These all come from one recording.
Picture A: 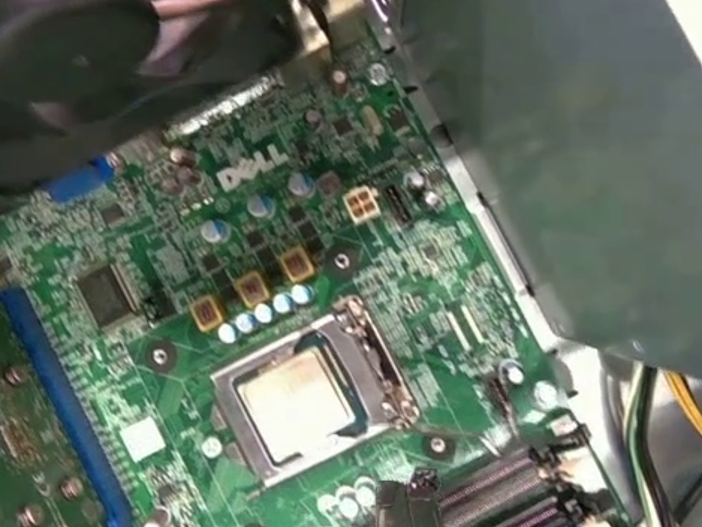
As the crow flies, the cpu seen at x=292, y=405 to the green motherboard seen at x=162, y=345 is 5.3 centimetres.
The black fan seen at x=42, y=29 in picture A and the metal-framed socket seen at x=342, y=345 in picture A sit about 13.7 centimetres from each other.
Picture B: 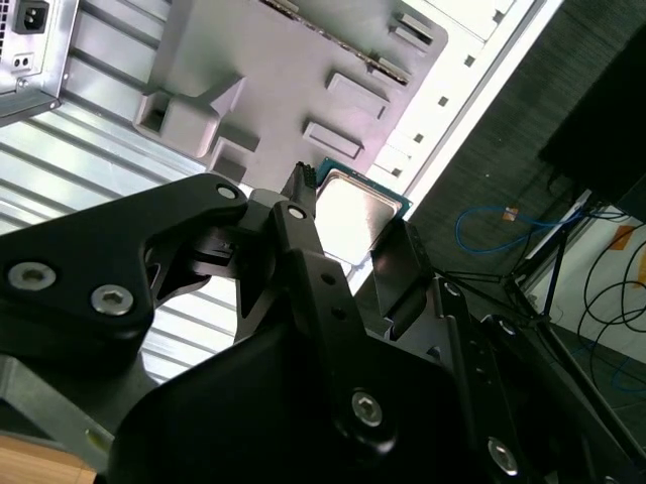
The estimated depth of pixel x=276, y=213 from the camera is 11.1 centimetres.
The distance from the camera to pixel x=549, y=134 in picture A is 13.6 centimetres.
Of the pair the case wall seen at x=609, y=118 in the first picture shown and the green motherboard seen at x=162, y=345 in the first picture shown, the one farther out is the green motherboard.
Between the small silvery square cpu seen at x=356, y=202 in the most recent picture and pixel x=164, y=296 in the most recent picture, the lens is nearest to pixel x=164, y=296 in the most recent picture.
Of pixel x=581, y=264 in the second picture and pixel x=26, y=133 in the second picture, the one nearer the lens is pixel x=26, y=133 in the second picture.
